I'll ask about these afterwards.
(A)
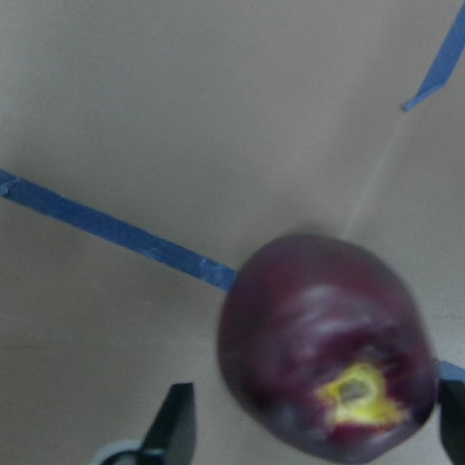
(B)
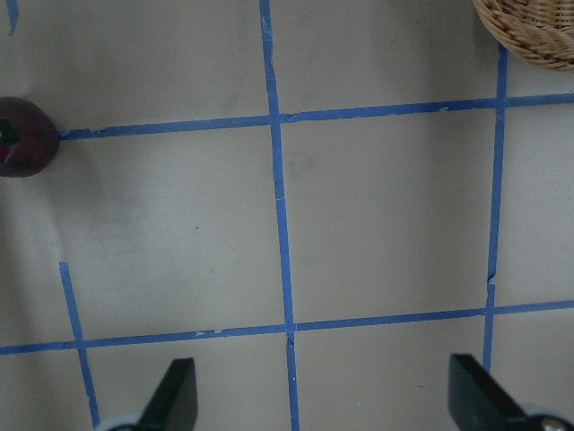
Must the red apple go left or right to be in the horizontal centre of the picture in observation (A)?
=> left
